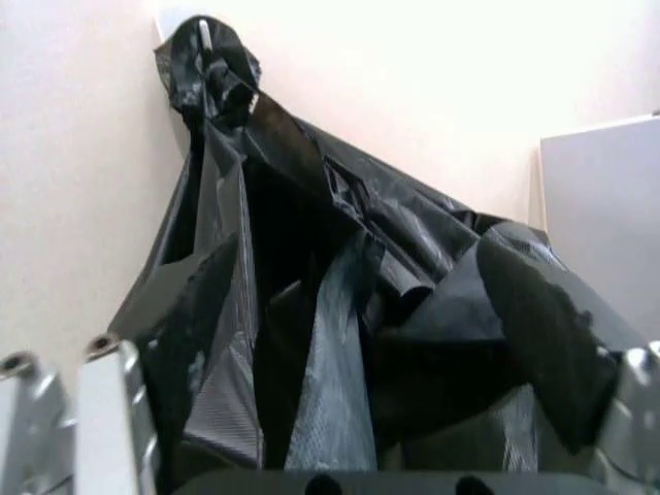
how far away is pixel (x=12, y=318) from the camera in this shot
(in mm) 243mm.
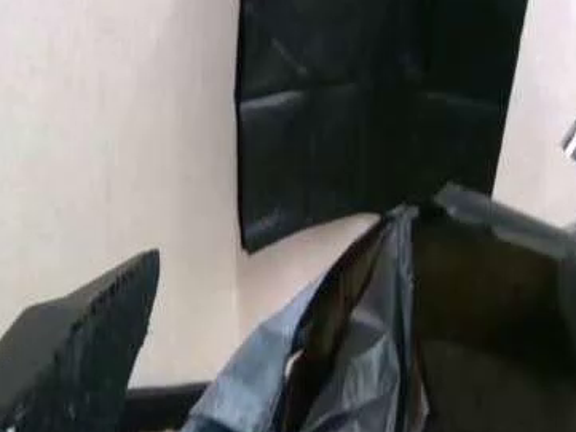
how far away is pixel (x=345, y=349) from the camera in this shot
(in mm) 236mm.
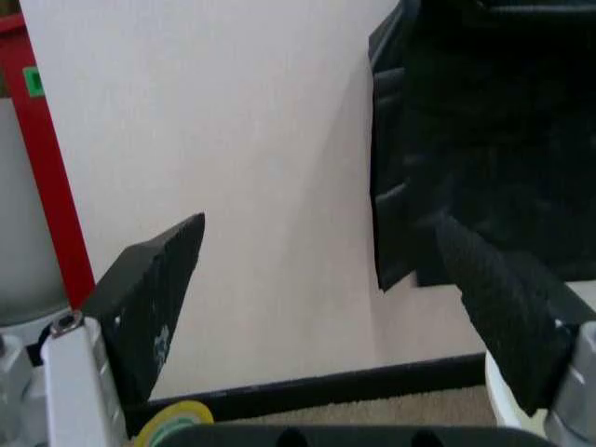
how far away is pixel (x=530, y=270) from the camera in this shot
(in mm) 83mm.
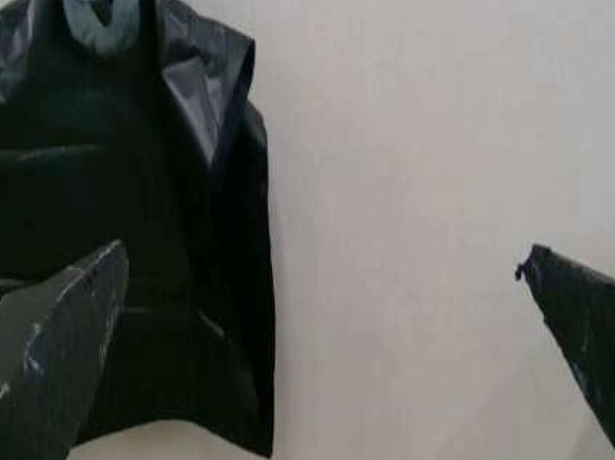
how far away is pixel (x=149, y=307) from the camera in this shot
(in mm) 482mm.
